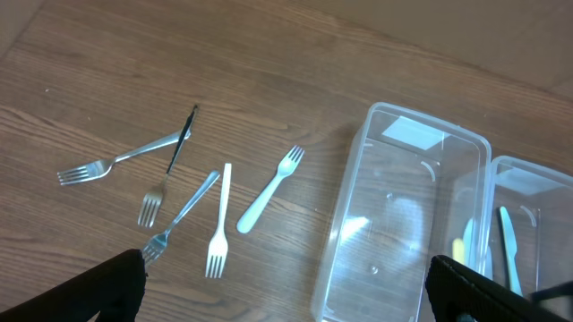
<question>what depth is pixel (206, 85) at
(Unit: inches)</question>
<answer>19.4 in</answer>
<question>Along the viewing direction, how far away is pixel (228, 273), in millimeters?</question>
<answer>415 mm</answer>
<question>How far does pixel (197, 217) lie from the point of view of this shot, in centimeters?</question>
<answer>43.1 cm</answer>
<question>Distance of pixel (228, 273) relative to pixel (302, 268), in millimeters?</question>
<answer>106 mm</answer>
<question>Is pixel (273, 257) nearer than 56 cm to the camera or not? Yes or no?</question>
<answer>yes</answer>
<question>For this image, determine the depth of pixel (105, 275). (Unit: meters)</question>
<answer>0.075 m</answer>
